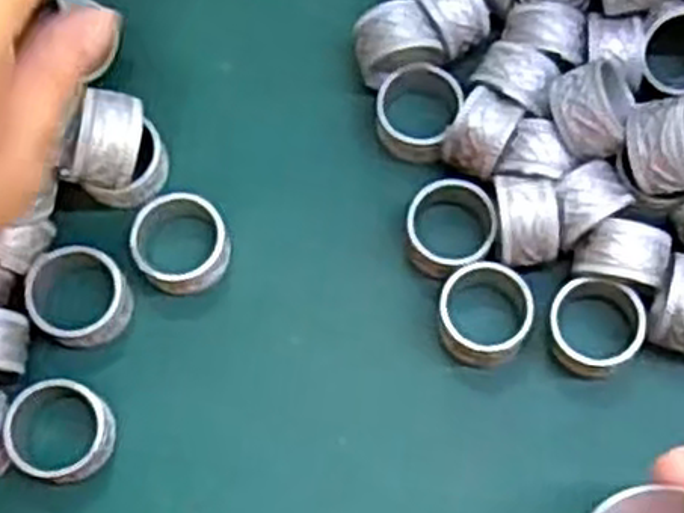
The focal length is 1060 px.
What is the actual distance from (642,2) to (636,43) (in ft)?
0.04

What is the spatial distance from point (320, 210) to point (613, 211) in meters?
0.09

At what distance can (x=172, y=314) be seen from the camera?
0.33 m

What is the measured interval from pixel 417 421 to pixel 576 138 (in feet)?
0.32

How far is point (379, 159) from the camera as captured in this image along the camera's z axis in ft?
1.11

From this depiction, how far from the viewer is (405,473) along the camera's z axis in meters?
0.31

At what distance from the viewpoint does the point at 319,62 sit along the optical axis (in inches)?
13.80

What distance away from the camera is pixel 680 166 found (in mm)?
296

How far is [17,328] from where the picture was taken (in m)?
0.31

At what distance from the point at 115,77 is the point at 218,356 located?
0.10m

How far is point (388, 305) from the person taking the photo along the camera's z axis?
0.32 metres

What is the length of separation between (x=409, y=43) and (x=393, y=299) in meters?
0.08

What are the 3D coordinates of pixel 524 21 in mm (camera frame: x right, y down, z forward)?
(57, -73, 327)

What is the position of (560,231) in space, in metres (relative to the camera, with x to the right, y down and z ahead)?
(0.064, -0.007, 0.307)

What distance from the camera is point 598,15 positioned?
12.75 inches

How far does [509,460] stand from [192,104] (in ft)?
0.49

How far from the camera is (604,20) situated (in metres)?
0.32

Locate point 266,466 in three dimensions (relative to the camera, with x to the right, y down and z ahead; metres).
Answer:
(-0.022, 0.061, 0.316)
